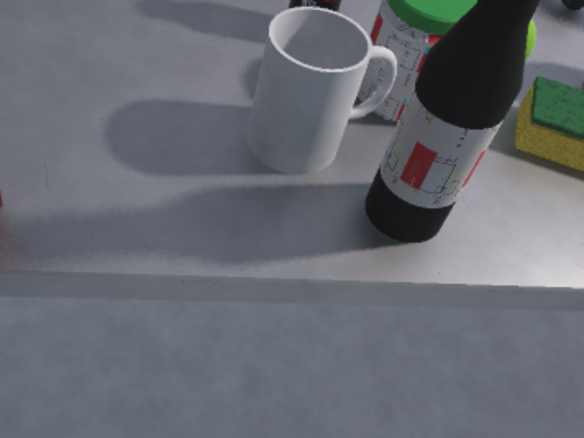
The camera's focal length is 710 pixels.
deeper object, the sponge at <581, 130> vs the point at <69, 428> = point at <69, 428>
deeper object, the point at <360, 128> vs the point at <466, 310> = point at <466, 310>
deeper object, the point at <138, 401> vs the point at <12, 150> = point at <138, 401>
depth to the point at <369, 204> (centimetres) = 53
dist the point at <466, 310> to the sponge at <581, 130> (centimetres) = 89
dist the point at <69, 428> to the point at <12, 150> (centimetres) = 74
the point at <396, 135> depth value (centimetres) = 49
